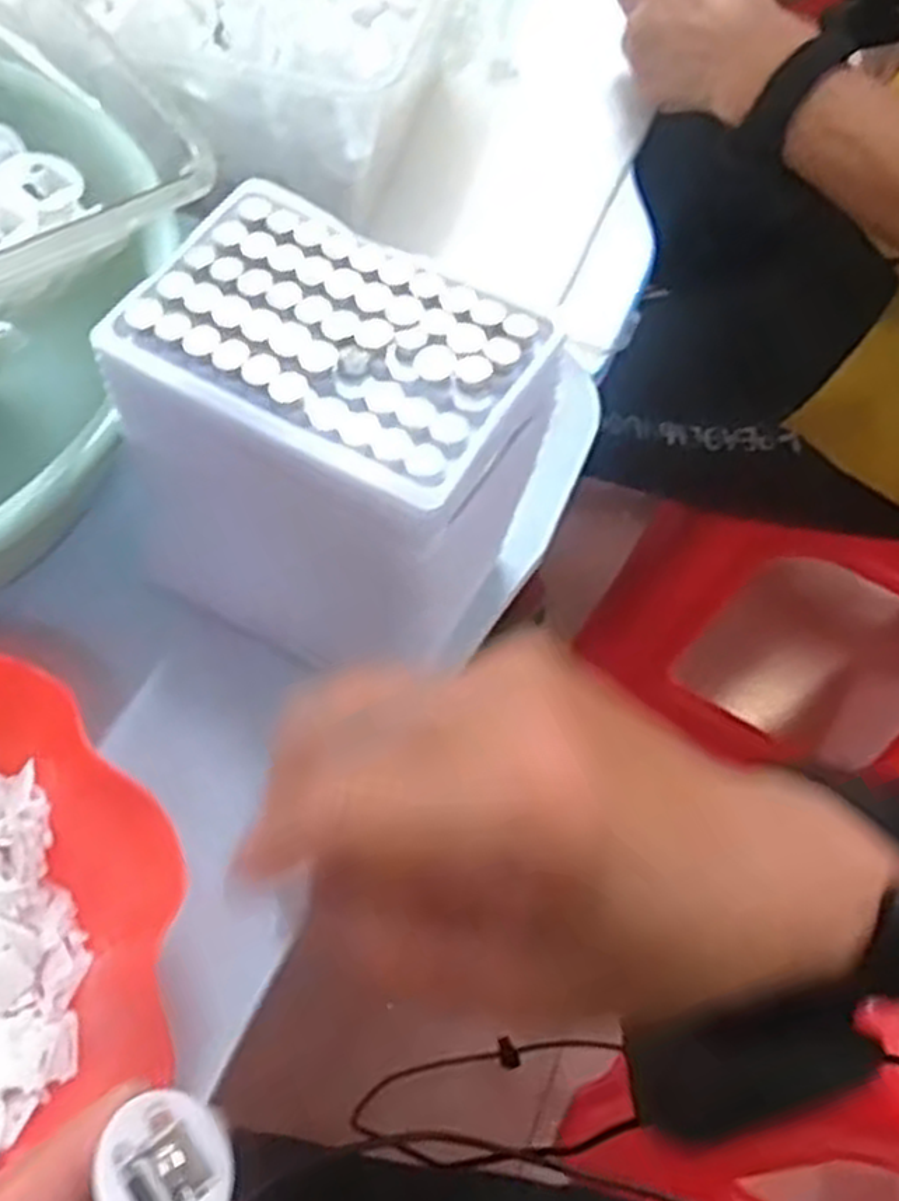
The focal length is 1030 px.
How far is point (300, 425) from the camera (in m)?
0.34
